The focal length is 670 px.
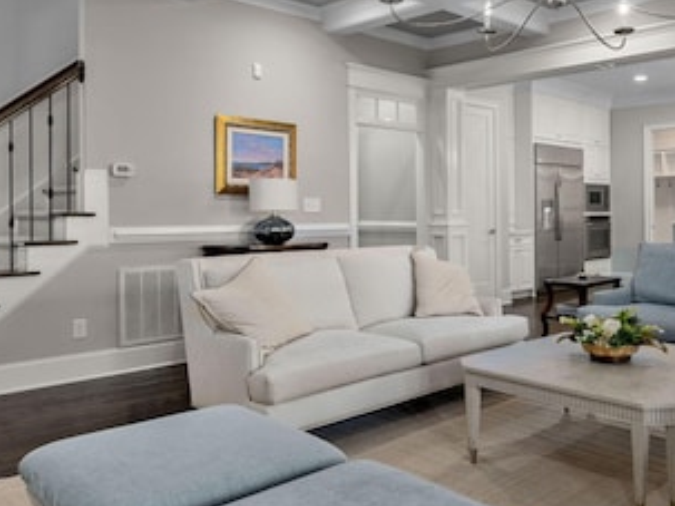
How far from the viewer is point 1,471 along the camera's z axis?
3290mm

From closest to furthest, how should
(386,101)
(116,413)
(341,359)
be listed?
(341,359) → (116,413) → (386,101)

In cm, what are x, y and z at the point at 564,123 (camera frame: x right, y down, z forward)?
(297, -169, 823)

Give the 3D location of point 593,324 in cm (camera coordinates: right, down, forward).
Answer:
(115, 32, 285)

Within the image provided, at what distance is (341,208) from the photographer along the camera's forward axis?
6176 millimetres

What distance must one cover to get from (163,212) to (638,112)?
6.68 metres

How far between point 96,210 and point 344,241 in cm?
209

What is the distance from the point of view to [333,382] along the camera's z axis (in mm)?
3242

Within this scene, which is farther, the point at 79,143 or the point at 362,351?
the point at 79,143

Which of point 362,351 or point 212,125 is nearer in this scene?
point 362,351

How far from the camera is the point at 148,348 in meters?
5.26

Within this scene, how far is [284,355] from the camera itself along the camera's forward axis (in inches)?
131

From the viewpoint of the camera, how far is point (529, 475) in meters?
2.74

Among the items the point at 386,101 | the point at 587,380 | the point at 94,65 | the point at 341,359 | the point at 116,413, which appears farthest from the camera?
the point at 386,101

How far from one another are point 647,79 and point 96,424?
695cm

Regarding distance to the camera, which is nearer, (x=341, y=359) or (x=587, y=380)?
(x=587, y=380)

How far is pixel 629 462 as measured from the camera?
9.12 feet

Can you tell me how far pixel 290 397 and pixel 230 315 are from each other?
0.55 m

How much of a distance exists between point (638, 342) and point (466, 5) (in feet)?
10.3

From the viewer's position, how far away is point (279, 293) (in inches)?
147

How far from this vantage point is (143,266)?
5.21 metres

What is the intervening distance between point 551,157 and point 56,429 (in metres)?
6.15

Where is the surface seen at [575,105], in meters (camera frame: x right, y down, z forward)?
(3.19, -1.97, 8.39)
